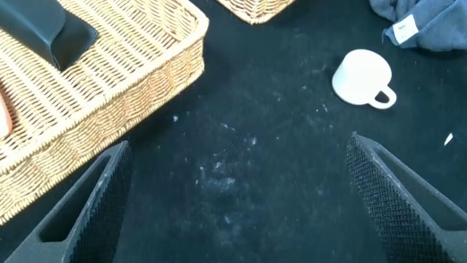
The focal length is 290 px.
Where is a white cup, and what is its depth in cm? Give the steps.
Pixel: (363, 77)
Endpoints: (361, 104), (370, 50)
Span in pixels = sqrt((370 - 361)^2 + (104 - 50)^2) = 55 px
True span: about 6.3 cm
Depth = focal length * true span / span in pixels = 290 * 6.3 / 55 = 33.2 cm
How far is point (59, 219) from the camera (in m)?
0.079
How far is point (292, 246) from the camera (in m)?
0.275
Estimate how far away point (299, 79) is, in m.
0.361
